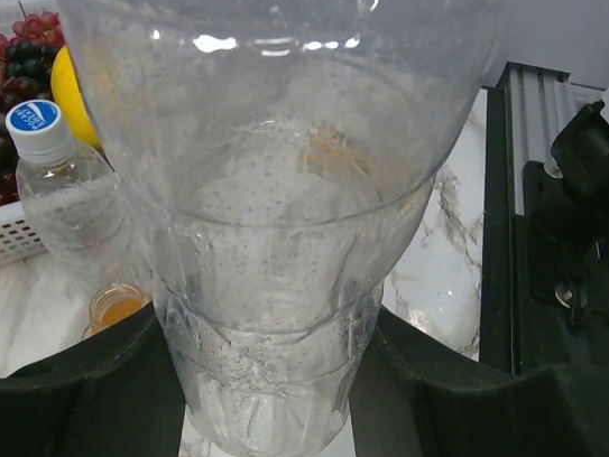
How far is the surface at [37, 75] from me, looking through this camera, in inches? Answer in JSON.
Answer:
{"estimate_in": 17.7}
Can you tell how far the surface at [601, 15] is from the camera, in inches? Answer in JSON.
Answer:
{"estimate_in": 23.6}
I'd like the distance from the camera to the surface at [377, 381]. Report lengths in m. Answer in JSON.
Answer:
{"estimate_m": 0.094}
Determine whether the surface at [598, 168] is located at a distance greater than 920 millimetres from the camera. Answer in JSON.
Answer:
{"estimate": false}
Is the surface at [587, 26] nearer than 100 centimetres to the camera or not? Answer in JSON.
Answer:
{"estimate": true}
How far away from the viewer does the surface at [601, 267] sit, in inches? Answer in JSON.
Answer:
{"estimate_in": 18.3}
